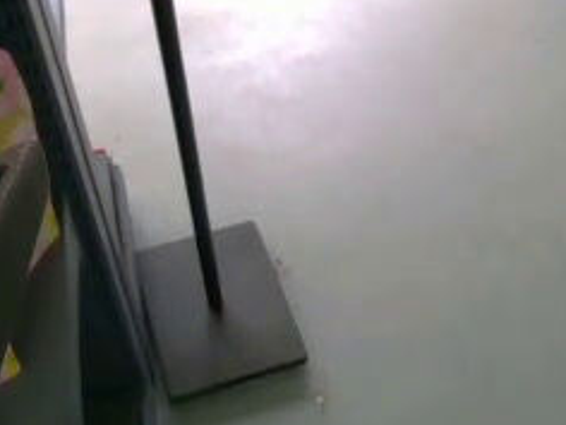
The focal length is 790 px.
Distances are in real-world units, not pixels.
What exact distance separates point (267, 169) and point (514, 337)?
534 millimetres

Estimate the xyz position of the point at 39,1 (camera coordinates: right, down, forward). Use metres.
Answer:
(-0.221, -0.192, 0.715)

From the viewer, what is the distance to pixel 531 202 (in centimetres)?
148.5

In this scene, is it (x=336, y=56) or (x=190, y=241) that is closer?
(x=190, y=241)

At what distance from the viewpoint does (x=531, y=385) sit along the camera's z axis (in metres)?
1.247

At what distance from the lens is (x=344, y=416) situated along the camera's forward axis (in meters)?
1.194

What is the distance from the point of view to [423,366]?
4.124 feet

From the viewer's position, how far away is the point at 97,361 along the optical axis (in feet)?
3.364

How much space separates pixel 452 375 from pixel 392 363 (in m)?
0.096

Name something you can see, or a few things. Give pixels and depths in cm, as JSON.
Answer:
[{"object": "slim pole stand", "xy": [226, 327], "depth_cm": 121.3}]

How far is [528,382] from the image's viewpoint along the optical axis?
125.0 centimetres

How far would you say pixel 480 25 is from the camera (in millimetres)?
1793

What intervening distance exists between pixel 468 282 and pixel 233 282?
0.411 m

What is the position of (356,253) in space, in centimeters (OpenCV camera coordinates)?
(13.0, 7.2, 138.4)

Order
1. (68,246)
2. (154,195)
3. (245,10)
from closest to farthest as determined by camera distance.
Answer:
(68,246) < (154,195) < (245,10)

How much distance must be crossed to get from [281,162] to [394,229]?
0.825 ft

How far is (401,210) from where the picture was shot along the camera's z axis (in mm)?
1450

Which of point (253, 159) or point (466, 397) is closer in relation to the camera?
point (466, 397)
